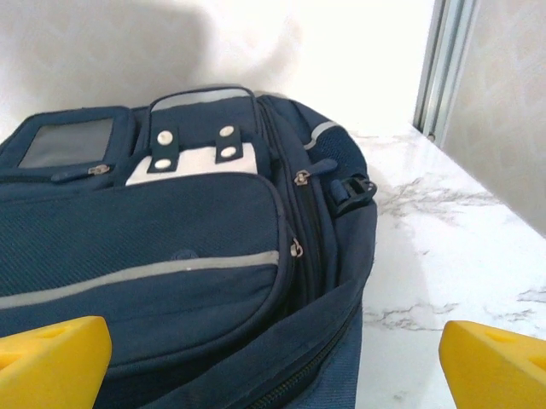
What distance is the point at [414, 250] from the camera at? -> 10.6 inches.
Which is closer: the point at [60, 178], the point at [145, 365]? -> The point at [145, 365].
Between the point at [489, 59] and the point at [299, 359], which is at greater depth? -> The point at [489, 59].
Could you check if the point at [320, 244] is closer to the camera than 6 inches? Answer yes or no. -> No.
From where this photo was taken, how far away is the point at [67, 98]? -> 17.4 inches.
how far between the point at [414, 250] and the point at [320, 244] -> 3.9 inches.
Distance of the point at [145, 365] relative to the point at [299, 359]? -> 2.4 inches.
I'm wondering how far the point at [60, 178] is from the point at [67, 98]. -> 8.5 inches.
